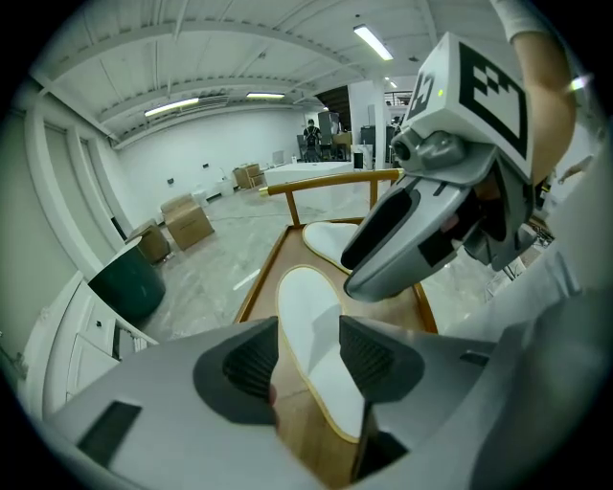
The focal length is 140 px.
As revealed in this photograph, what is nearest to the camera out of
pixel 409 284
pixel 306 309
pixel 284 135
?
pixel 409 284

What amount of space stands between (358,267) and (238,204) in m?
3.359

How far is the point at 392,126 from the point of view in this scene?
2716mm

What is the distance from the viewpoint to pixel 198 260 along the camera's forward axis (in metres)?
1.490

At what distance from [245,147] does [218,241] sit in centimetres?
381.0

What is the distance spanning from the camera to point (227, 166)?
12.310 feet

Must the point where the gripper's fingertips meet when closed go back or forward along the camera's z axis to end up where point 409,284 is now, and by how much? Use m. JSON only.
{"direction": "back", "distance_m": 0.034}

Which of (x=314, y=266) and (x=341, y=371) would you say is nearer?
(x=341, y=371)

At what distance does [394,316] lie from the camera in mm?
179

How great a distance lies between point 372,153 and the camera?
3.188m

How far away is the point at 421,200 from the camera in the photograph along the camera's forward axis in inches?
2.93

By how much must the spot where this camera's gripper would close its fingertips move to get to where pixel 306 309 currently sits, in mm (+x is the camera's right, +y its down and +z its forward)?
(-7, 41, 94)

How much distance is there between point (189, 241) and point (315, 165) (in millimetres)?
2289

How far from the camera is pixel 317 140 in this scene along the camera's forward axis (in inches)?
140.38

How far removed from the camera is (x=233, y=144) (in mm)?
3593

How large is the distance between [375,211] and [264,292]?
231 millimetres

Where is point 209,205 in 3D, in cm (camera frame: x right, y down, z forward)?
(-268.8, -114.5, 349.0)

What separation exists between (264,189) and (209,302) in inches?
43.66

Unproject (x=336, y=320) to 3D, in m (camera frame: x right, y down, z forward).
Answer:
(0.043, 0.105, 0.188)

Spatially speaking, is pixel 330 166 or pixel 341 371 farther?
pixel 330 166

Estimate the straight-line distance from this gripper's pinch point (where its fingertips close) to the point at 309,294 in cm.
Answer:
11.7

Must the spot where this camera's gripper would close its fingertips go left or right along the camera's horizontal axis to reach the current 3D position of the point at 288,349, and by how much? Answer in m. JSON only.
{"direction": "left", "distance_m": 0.031}

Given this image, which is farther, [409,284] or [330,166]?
[330,166]

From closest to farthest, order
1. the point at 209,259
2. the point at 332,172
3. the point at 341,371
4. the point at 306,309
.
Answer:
the point at 341,371 < the point at 306,309 < the point at 209,259 < the point at 332,172

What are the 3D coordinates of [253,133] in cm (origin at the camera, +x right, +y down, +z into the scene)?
(-170.9, -367.2, 381.8)

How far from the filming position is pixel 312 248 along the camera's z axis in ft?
1.095

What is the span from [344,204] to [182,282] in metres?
2.365
